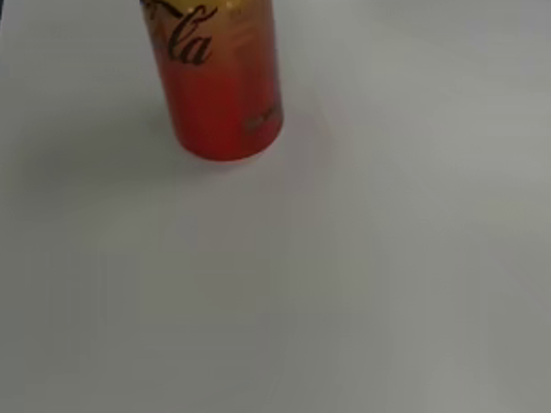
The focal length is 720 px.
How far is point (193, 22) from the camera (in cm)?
33.0
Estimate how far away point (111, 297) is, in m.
0.355
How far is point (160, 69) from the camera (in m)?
0.368
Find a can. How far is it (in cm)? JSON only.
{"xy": [205, 0], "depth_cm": 32.4}
